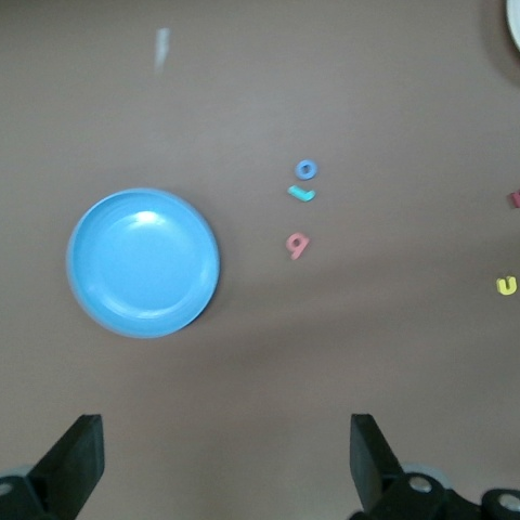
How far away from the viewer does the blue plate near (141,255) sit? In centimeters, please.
57.1 cm.
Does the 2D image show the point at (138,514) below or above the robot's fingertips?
In the 2D image, the point at (138,514) is below the robot's fingertips.
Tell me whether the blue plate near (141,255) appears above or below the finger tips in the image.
In the image, the blue plate near (141,255) is above the finger tips.
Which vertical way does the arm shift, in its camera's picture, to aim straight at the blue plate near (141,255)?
Up, in its own frame.
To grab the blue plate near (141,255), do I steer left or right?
Left, no doubt.
